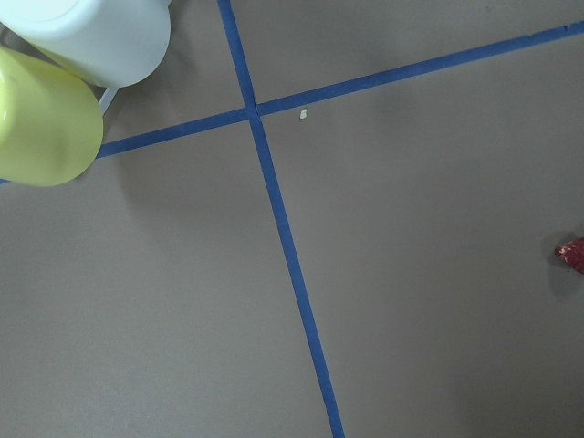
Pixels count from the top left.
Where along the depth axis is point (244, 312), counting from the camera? 13.6 inches
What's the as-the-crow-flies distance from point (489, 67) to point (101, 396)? 16.2 inches
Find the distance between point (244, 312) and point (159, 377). 3.4 inches
